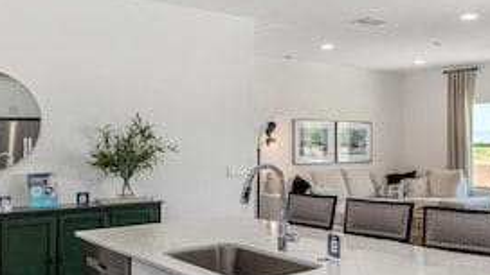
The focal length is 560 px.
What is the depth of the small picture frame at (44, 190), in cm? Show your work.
Endpoints: (42, 172), (42, 207)
Physical size ≈ 27.6 cm
Apparent size = 207 − 172 = 35 px
Distance from the camera = focal length × physical size / apparent size = 560 × 27.6 / 35 = 441.6 cm
